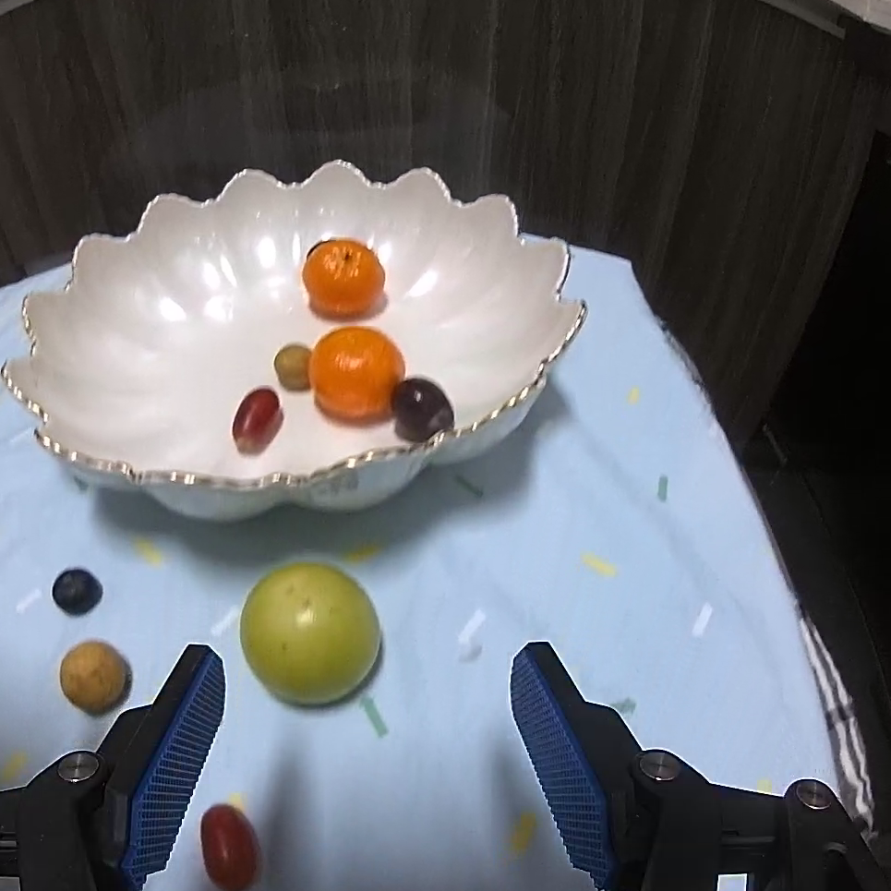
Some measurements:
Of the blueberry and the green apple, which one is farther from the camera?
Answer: the blueberry
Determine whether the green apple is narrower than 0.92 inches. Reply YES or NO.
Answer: NO
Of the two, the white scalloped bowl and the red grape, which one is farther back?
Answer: the white scalloped bowl
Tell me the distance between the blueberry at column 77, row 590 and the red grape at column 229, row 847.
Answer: approximately 4.9 inches
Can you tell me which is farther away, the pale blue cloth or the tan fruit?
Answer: the pale blue cloth
